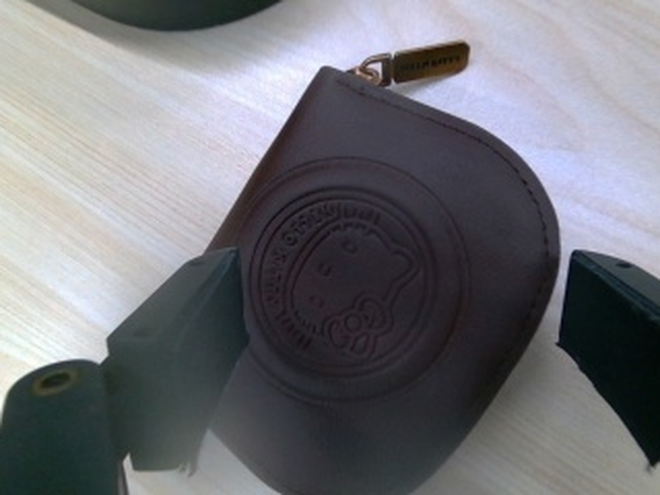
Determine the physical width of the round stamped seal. Best guess: 5.7 centimetres.
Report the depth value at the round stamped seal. It's roughly 11.6 centimetres from the lens.
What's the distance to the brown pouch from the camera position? Maybe 11.4 centimetres.
